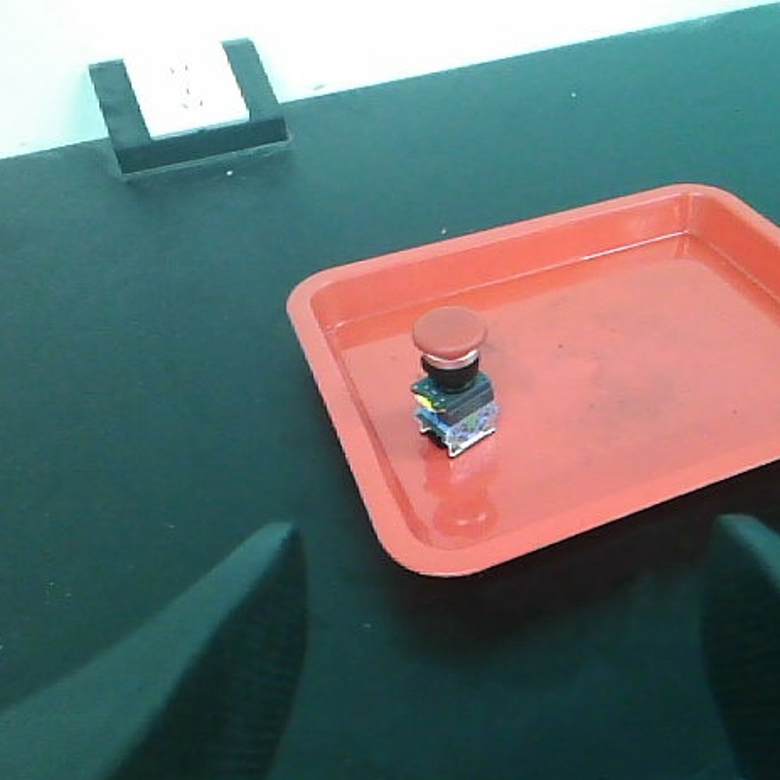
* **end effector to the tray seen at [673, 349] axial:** 38.8cm
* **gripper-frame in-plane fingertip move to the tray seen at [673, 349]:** right 10.7cm, then down 10.9cm
